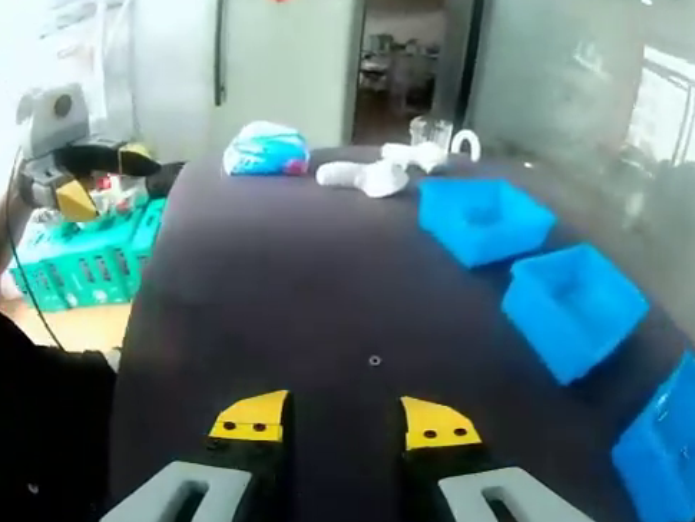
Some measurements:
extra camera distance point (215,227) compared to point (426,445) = 27.5 centimeters
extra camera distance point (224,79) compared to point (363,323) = 104.1 centimeters
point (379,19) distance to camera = 115.5 centimeters
